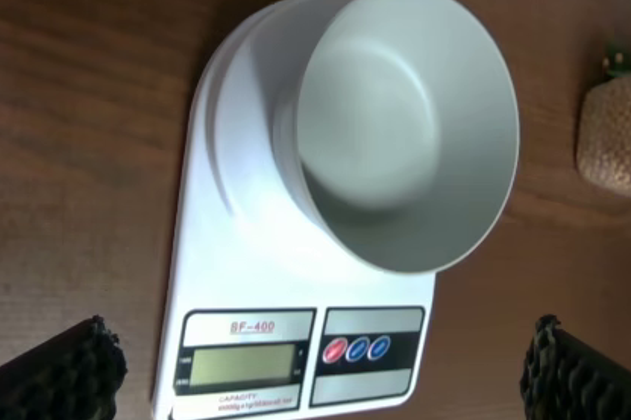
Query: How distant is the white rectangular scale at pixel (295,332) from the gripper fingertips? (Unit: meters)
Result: Distance is 0.161 meters.
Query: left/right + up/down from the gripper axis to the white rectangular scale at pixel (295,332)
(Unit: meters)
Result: Move the gripper 0.016 meters left and 0.106 meters down.
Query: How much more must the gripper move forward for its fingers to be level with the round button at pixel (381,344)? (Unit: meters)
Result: 0.139 meters more.
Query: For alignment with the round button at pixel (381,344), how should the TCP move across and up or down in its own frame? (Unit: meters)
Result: Aligning the claw with the round button at pixel (381,344) in the end effector's frame takes 0.031 meters right and 0.134 meters down.
